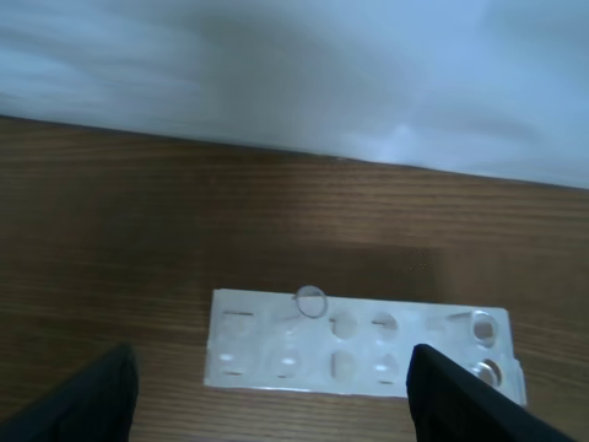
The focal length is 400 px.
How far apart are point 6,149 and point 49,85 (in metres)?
0.077

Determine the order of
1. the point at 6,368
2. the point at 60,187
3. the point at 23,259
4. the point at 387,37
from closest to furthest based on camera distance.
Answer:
the point at 387,37
the point at 6,368
the point at 23,259
the point at 60,187

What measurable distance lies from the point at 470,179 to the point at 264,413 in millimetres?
279

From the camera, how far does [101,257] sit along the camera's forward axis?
12.44 inches

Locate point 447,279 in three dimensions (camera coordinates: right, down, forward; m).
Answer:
(0.130, 0.050, 0.349)

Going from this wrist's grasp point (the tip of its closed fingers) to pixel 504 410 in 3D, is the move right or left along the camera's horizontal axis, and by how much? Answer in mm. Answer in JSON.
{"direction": "right", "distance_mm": 41}

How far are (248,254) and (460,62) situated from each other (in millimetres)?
209

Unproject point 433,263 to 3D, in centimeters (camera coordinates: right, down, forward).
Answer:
(12.0, 3.7, 35.2)

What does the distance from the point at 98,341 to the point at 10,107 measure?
22.8 centimetres

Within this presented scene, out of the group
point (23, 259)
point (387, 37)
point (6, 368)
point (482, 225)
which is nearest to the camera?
point (387, 37)

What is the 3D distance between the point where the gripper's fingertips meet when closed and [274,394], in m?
0.223

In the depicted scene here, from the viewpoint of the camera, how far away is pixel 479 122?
12.75 inches

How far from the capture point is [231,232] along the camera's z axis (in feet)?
1.107

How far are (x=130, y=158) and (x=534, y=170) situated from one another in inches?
14.58

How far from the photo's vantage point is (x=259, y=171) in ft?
1.186

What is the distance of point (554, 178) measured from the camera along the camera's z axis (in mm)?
391

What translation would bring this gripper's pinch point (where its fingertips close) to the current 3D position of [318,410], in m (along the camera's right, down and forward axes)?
(0.023, 0.106, 0.202)

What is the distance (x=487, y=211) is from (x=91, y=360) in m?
0.361

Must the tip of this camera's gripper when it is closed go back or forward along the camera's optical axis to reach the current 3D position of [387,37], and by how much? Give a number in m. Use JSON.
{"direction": "forward", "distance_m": 0.156}

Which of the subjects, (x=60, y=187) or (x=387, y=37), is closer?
(x=387, y=37)

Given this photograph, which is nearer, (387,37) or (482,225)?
(387,37)

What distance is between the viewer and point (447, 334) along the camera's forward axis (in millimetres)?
240

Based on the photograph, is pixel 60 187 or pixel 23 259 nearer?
pixel 23 259

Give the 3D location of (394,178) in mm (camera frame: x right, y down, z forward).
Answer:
(93, -39, 377)

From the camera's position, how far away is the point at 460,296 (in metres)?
0.345

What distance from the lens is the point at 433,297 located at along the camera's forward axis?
34.1 cm

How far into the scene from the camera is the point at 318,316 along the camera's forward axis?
0.233 m
